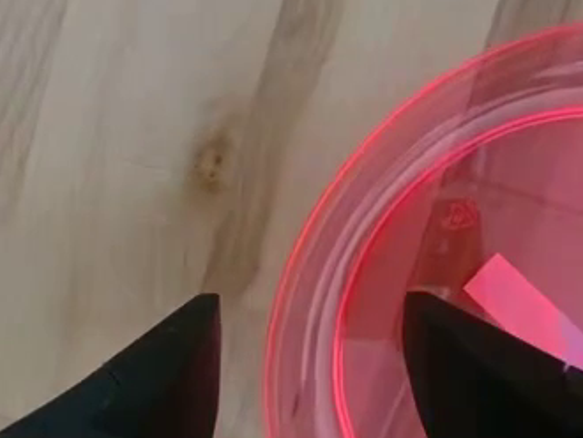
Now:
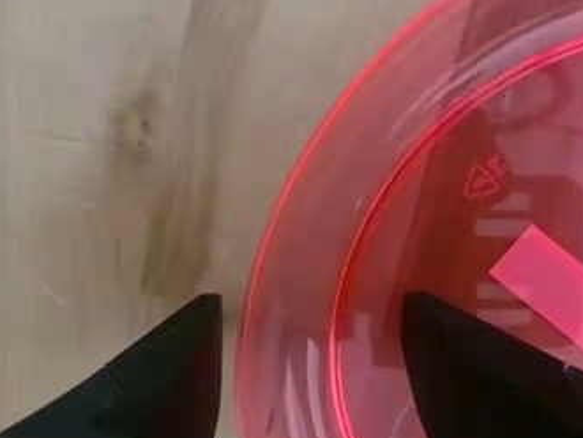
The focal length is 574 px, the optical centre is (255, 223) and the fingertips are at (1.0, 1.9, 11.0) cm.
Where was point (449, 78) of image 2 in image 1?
[456, 127]
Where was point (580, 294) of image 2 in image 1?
[537, 313]
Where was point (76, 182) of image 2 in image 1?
[158, 201]
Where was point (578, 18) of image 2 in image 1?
[553, 95]
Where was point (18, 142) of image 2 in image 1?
[114, 166]
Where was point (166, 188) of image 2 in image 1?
[230, 210]
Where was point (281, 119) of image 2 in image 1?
[322, 165]
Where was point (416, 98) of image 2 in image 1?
[429, 138]
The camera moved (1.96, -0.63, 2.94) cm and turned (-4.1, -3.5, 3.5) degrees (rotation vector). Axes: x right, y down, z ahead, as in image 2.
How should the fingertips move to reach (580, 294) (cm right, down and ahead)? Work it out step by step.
Match in image 1: (537, 313)
Lens distortion: small
Without the rotation = (537, 313) rotated by (4.1, 3.5, -3.5) degrees = (583, 255)
Shift in y = 255 - 294 = -39 px
Pixels from centre = 255 - 223 = 32 px
Depth = (focal length * move down - pixels from centre * move ahead) / shift = (574 * (-0.63) - 32 * 2.94) / (-39) = (-361.62 - 94.08) / (-39) = -455.7 / (-39) = 11.7 cm
Right of the camera = (x - centre x) * depth / focal length = (580 - 255) * 11.7 / 574 = 6.6 cm
Down from the camera = (y - centre y) * depth / focal length = (294 - 223) * 11.7 / 574 = 1.4 cm
From the fingertips = (right, down, depth) - fingertips = (6.6, 1.4, 11.7) - (1.0, 1.9, 11.0) = (5.6, -0.5, 0.7) cm
Between the fingers? no
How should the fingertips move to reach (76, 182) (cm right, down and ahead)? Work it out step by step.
Match in image 1: (158, 201)
Lens distortion: small
Without the rotation = (158, 201) rotated by (4.1, 3.5, -3.5) degrees = (191, 165)
Shift in x = 191 - 76 = 115 px
Pixels from centre = 191 - 255 = -64 px
Depth = (focal length * move right - pixels from centre * move ahead) / shift = (574 * 1.96 - (-64) * 2.94) / 115 = (1125.04 - (-188.16)) / 115 = 1313.2 / 115 = 11.4 cm
Right of the camera = (x - centre x) * depth / focal length = (76 - 255) * 11.4 / 574 = -3.6 cm
Down from the camera = (y - centre y) * depth / focal length = (182 - 223) * 11.4 / 574 = -0.8 cm
From the fingertips = (right, down, depth) - fingertips = (-3.6, -0.8, 11.4) - (1.0, 1.9, 11.0) = (-4.6, -2.7, 0.4) cm
Between the fingers? no
